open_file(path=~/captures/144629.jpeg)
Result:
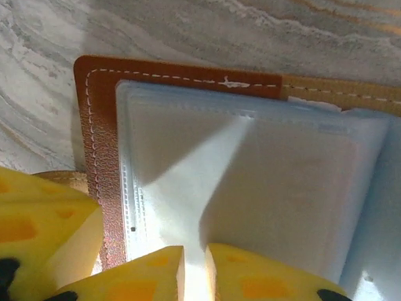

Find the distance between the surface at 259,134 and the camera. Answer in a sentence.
The scene depth at the surface at 259,134 is 73 millimetres.
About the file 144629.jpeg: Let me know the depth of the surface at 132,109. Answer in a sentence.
The distance from the camera to the surface at 132,109 is 82 millimetres.
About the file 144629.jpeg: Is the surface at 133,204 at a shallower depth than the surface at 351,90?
no
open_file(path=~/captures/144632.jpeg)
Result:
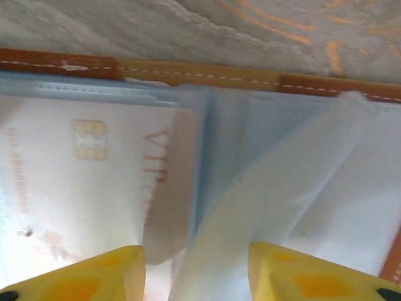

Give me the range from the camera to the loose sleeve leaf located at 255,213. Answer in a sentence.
The loose sleeve leaf located at 255,213 sits 98 millimetres from the camera.
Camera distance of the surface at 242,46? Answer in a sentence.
The estimated depth of the surface at 242,46 from the camera is 83 millimetres.
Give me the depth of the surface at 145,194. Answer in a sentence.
The picture puts the surface at 145,194 at a depth of 94 millimetres.
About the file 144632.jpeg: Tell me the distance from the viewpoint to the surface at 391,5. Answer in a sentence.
As far as I can tell, the surface at 391,5 is 81 millimetres from the camera.
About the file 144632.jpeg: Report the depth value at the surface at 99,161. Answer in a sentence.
Seen from the camera, the surface at 99,161 lies at a depth of 89 millimetres.
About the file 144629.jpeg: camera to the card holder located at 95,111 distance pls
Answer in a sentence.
The card holder located at 95,111 has a depth from the camera of 90 millimetres.
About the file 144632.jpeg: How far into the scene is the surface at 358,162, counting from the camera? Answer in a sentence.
The z-distance from the camera to the surface at 358,162 is 98 millimetres.
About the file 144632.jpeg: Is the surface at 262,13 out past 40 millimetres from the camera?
yes
